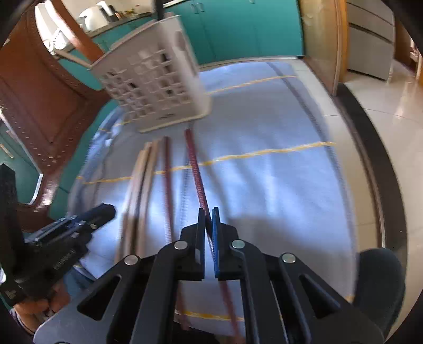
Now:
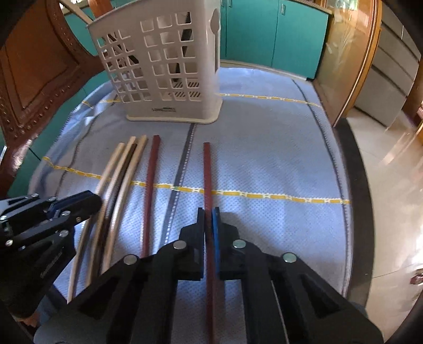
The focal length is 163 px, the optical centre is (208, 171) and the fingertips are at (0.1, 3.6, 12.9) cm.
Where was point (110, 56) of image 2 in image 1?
[113, 87]
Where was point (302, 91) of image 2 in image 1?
[276, 69]
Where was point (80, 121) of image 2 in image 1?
[101, 145]
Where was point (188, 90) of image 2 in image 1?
[179, 96]
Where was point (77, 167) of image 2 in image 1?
[108, 177]
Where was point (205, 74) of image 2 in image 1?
[186, 81]
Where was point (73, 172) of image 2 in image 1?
[105, 182]
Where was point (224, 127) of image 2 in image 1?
[215, 117]
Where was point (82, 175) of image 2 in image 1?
[113, 182]
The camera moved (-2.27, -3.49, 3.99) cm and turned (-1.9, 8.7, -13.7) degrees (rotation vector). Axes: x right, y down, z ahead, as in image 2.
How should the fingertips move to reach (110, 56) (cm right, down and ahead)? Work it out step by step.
In image 1: (113, 87)
Lens distortion: too large to triangulate
Estimated depth ≈ 12.1 cm
Right of the camera ≈ -10.9 cm
Down from the camera ≈ -12.8 cm
Offset = (right, down, depth) - fingertips = (-10.9, -12.8, 12.1) - (0.1, 3.6, 12.9) = (-11.0, -16.4, -0.8) cm
Would closing now pinch that exact spot? no
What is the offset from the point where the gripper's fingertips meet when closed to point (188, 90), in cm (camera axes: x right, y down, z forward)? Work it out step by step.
In image 1: (179, 96)
Lens distortion: small
Corrected for the turn = (179, 96) rotated by (1.9, -8.7, 13.7) degrees = (173, 79)
Shift in x = 173 - 188 = -15 px
Pixels from centre = 173 - 208 = -35 px
Depth = (focal length × move right - pixels from centre × move ahead) / shift = (163 × (-2.27) - (-35) × 3.99) / (-15) = (-370.01 - (-139.65)) / (-15) = -230.36 / (-15) = 15.4 cm
Right of the camera ≈ -2.1 cm
Down from the camera ≈ -8.5 cm
Offset = (right, down, depth) - fingertips = (-2.1, -8.5, 15.4) - (0.1, 3.6, 12.9) = (-2.2, -12.1, 2.5) cm
Would closing now pinch that exact spot? no
